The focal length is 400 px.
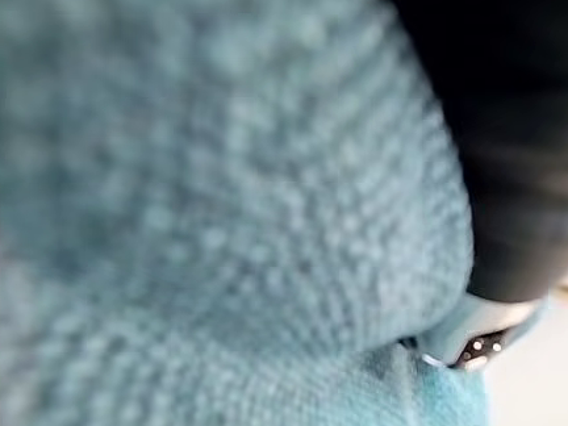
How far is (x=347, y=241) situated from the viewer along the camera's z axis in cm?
6.4

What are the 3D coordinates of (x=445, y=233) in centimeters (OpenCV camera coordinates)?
(2.9, 0.4, 6.9)

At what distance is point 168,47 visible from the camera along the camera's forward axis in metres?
0.054

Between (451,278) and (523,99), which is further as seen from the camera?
(451,278)

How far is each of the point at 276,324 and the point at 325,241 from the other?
0.018 meters

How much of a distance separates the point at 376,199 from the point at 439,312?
33 mm

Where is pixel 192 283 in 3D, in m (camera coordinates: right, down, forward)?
(-0.014, 0.011, 0.064)

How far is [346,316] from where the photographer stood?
0.229 ft

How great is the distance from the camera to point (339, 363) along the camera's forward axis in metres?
0.080

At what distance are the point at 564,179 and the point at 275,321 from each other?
0.052 metres

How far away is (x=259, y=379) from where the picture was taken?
7.1 cm

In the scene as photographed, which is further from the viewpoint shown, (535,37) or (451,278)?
(451,278)

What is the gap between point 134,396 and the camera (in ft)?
0.203

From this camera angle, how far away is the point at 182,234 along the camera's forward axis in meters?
0.061

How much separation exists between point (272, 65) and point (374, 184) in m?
0.022

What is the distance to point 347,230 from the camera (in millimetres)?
63

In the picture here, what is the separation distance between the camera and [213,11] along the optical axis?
0.053 meters

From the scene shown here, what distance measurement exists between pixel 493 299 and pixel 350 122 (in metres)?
0.051

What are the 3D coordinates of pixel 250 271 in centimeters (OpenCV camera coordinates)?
(-0.5, 0.9, 6.4)

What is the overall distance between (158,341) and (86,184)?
0.084ft

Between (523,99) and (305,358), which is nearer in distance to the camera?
(523,99)
